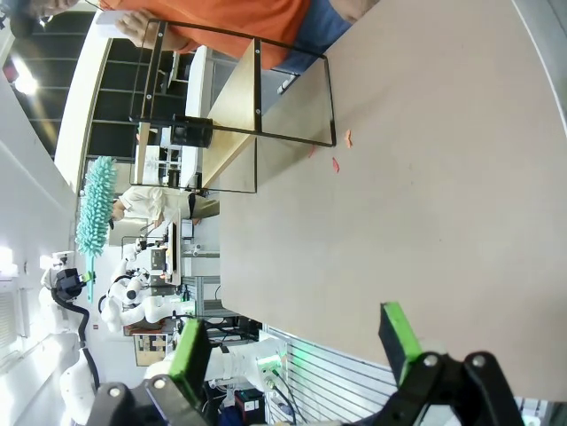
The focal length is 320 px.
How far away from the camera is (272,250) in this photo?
0.814m

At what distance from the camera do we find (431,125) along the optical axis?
0.377 metres

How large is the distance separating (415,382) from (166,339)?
3.407 m

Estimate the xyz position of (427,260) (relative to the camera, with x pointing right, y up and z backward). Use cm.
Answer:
(18.6, -5.3, -38.2)

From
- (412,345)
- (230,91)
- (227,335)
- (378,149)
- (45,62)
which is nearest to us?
(412,345)

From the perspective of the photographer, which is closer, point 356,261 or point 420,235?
point 420,235

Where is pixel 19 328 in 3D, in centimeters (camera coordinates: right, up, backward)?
(-283.9, -117.2, -241.7)

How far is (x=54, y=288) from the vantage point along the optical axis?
2.602ft

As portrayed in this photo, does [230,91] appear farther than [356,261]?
Yes

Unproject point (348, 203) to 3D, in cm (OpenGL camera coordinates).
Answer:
(11.1, 2.7, -53.9)

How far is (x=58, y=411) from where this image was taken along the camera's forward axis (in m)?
3.164

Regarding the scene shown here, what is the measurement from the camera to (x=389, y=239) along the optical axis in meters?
0.449

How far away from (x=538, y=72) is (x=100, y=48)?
22.032 feet

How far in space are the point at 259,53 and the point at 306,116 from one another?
19.7 cm

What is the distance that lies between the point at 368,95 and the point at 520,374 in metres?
0.461

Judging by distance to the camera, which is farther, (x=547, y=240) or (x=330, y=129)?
(x=330, y=129)

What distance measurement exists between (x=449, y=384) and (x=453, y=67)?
1.278ft

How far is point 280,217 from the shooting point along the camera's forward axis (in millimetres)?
778

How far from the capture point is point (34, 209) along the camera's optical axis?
3053mm

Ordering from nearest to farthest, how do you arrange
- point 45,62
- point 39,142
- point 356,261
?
point 356,261, point 39,142, point 45,62

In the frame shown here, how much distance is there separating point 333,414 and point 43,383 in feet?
13.891

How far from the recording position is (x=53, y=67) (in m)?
4.470

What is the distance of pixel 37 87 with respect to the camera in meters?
4.360
